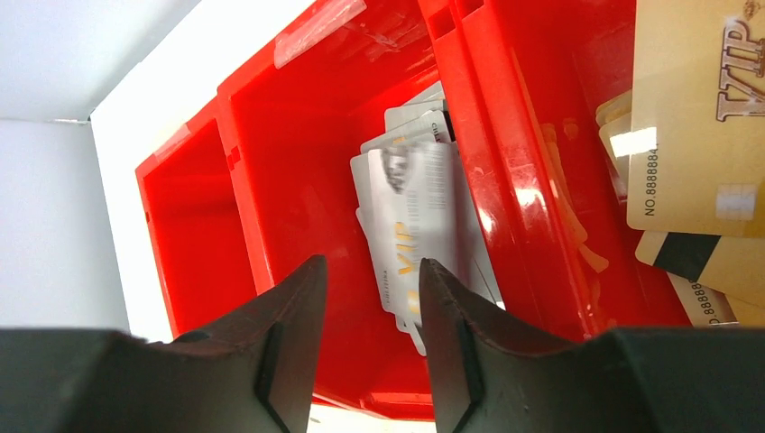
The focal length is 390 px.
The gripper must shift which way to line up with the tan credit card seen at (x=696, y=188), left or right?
right
